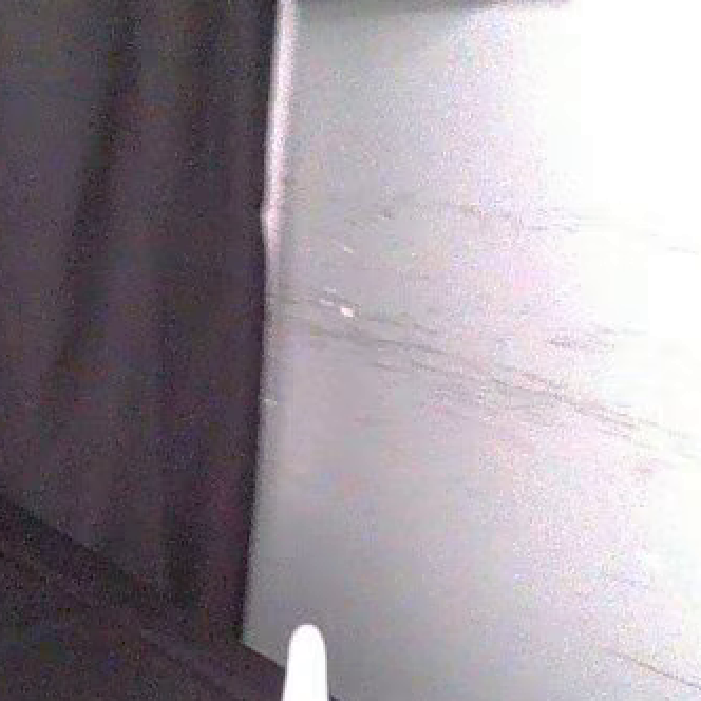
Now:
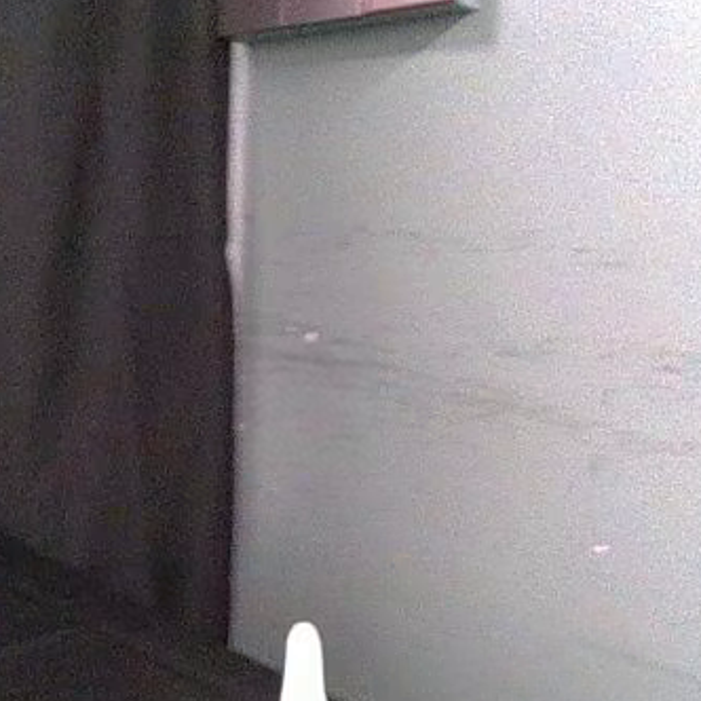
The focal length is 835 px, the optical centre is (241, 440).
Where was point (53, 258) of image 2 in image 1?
[76, 215]
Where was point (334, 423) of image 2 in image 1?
[365, 405]
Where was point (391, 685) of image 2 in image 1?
[408, 682]
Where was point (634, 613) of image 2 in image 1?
[678, 629]
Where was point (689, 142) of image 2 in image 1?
out of view
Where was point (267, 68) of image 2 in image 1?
[317, 18]
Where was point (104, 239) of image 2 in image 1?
[131, 197]
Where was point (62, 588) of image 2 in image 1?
[68, 568]
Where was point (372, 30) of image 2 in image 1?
out of view
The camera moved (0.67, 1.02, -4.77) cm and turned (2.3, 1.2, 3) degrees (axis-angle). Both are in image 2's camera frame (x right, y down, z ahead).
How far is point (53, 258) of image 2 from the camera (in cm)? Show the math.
Same point in image 1: (76, 215)
Lens distortion: small
Corrected for the turn = (76, 215) rotated by (-2.3, -1.2, -3) degrees = (49, 259)
Parallax in x = 49 − 53 = -4 px, too small to triangulate
Depth by eye ≈ 86.1 cm
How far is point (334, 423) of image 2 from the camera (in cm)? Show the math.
Same point in image 1: (365, 405)
Lens distortion: small
Corrected for the turn = (365, 405) rotated by (-2.3, -1.2, -3) degrees = (346, 433)
Parallax in x = 346 − 334 = 12 px
Pixels from centre = 346 − 241 = 105 px
Depth = (focal length × move right − pixels from centre × move ahead) ÷ parallax = (835 × 0.67 − 105 × (-4.77)) ÷ 12 = (559.45 − (-500.85)) ÷ 12 = 1060.3 ÷ 12 = 88.4 cm
